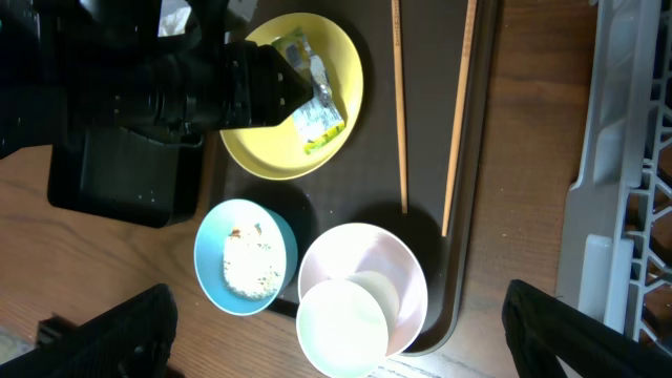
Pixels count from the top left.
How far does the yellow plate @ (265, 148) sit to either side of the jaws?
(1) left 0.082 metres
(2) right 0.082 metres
1
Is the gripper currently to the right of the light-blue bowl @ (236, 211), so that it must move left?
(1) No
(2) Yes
2
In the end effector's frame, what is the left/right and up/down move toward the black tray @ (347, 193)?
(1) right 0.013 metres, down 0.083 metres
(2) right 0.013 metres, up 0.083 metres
1
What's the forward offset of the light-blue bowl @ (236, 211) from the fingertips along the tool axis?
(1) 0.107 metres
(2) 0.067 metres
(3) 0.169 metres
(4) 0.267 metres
4
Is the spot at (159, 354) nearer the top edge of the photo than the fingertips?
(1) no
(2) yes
1
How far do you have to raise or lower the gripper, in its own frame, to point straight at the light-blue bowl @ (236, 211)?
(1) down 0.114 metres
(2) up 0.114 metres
1
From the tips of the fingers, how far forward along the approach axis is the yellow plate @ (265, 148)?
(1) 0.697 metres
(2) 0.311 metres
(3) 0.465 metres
2
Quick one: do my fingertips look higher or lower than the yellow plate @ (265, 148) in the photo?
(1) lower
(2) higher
1
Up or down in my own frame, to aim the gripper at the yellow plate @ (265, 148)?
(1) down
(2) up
1
